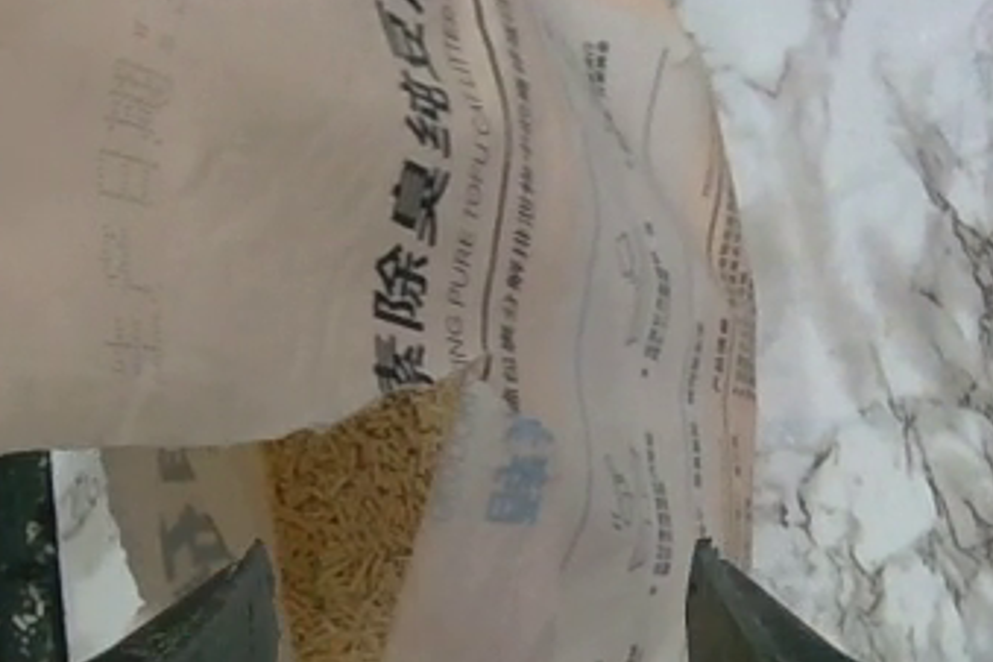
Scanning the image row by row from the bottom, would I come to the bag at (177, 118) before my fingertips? No.
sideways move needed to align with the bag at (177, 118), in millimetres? I'd say 33 mm left.
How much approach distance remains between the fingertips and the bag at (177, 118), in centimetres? 2.8 cm more.
